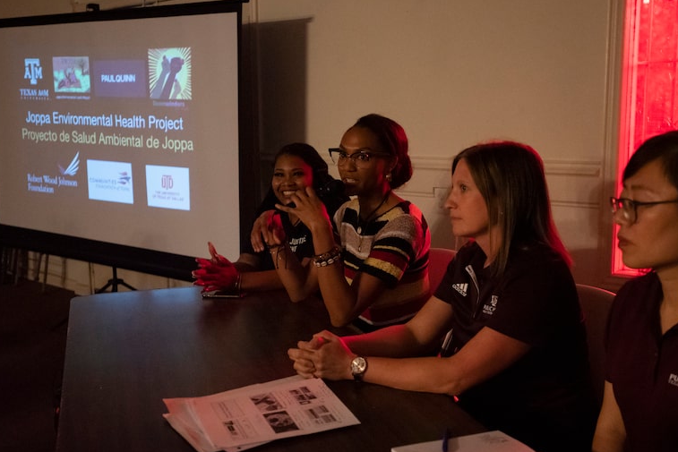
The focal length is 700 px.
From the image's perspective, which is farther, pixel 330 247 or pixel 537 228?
pixel 330 247

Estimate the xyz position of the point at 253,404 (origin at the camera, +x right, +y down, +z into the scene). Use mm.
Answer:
(-173, 358, 1401)

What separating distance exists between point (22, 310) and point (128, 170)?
1.54 meters

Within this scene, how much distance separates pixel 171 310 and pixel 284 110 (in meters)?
2.28

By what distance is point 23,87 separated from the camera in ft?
16.4

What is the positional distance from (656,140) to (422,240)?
0.97 meters

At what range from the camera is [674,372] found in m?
1.26

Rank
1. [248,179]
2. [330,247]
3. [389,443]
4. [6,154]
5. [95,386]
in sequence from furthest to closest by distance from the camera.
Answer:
[6,154], [248,179], [330,247], [95,386], [389,443]

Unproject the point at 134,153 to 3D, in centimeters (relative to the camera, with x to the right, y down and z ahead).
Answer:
(-129, -46, 442)

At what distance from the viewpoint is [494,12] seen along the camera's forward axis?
312 cm

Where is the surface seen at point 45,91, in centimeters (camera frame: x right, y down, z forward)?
(-204, -93, 487)

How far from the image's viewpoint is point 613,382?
1.41m

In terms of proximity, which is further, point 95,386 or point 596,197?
point 596,197

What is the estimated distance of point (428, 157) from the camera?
3.46 m

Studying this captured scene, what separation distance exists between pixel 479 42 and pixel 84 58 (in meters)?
2.71

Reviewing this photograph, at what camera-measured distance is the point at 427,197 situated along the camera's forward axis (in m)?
3.52

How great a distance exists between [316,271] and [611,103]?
57.6 inches

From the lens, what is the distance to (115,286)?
4845 millimetres

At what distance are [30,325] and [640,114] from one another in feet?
13.2

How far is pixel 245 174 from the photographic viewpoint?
4031 mm

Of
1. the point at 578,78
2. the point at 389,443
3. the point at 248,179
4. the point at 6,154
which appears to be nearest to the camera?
the point at 389,443

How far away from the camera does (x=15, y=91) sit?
5.04 meters
